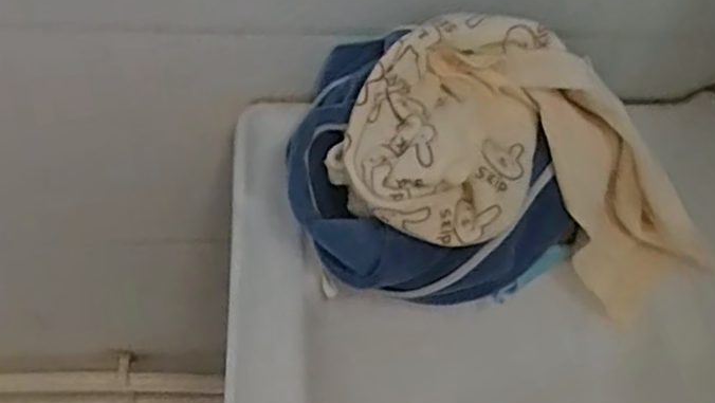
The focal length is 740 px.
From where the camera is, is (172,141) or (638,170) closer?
(638,170)

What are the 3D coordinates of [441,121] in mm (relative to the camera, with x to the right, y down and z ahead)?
(56, -54, 498)

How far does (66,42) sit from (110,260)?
30.9 cm

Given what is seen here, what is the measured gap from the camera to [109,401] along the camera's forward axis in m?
1.001

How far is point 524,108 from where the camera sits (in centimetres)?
53.6

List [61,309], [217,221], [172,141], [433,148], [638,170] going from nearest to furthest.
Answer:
[433,148]
[638,170]
[172,141]
[217,221]
[61,309]

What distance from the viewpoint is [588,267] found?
61.4 centimetres

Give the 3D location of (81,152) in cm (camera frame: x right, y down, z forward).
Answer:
(-27.6, -4.9, 73.5)

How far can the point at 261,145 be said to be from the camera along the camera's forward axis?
25.10 inches

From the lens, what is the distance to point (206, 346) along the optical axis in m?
0.960

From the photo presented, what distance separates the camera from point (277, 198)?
0.607 meters

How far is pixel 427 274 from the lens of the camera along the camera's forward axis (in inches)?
21.71

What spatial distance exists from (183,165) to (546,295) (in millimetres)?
376

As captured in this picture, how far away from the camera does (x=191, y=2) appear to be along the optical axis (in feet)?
1.957

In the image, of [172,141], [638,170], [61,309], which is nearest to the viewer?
[638,170]

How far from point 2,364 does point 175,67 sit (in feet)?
1.782

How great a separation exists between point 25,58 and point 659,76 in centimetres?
57.2

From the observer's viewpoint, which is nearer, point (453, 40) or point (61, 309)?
point (453, 40)

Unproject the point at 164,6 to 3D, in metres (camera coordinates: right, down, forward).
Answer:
(-0.157, -0.158, 0.596)

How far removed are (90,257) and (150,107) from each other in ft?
0.785

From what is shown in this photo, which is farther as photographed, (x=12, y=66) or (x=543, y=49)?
(x=12, y=66)

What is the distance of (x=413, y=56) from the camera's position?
1.743ft

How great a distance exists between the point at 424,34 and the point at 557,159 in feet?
0.433
